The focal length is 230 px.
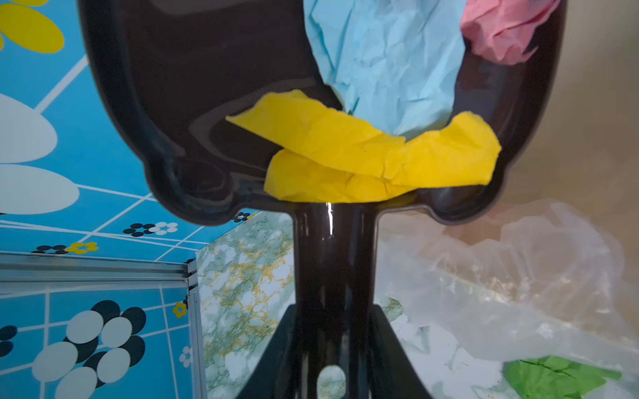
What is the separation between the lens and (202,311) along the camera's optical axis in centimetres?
50.7

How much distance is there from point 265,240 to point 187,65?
428 millimetres

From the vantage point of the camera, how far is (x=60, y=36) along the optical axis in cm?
19.2

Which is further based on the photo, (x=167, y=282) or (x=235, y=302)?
(x=167, y=282)

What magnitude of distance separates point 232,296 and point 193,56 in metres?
0.482

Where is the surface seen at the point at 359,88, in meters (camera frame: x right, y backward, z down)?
(0.014, -0.076, -0.035)

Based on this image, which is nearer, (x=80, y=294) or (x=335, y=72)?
(x=335, y=72)

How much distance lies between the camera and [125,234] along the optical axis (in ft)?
1.388

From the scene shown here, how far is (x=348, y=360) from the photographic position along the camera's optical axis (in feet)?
0.219

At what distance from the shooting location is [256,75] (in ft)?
0.274

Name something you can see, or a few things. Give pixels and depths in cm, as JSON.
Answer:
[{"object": "dark brown dustpan", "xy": [202, 81], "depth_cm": 8.3}]

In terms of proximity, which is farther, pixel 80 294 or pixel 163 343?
pixel 163 343

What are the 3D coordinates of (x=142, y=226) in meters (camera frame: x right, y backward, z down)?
(-0.304, -0.421, 0.040)

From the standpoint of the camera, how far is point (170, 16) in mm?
77

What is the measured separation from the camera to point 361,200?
76mm

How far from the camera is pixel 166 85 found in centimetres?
8.2

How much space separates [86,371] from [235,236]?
0.281 metres

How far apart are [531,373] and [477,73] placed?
0.347 metres
